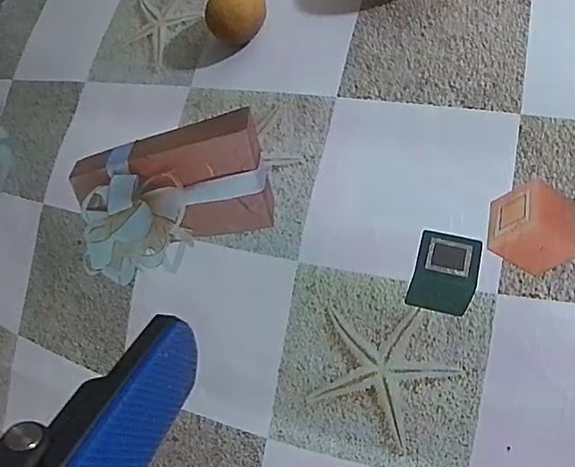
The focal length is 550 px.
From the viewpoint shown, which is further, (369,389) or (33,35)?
(33,35)

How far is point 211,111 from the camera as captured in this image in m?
0.218

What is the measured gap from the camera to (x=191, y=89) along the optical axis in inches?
8.86

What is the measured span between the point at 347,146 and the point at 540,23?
0.085 metres

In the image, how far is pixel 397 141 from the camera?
0.606 feet

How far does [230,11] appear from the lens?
20.1 cm

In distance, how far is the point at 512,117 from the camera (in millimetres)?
170

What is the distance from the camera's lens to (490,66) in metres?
0.177

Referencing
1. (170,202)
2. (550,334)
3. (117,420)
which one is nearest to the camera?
(117,420)

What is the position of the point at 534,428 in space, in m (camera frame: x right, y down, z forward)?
(0.071, 0.062, 0.148)

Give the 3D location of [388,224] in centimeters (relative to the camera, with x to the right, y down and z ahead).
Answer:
(3.3, -0.3, 17.9)

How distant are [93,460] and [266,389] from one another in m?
0.109

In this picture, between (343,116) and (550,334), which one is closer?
(550,334)

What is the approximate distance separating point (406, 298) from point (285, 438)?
63mm

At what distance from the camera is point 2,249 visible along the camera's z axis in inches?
9.92

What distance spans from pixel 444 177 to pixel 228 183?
0.080 m

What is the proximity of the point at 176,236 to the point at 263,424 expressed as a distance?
3.04 inches

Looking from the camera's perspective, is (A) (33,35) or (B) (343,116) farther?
(A) (33,35)

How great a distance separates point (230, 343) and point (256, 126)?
8.2 centimetres

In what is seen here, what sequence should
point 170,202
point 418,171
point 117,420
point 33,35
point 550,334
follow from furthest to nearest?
1. point 33,35
2. point 170,202
3. point 418,171
4. point 550,334
5. point 117,420

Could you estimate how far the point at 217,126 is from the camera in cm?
21.5

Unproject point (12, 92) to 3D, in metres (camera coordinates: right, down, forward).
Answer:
(-0.161, -0.072, 0.277)

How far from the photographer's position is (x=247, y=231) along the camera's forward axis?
0.652 ft
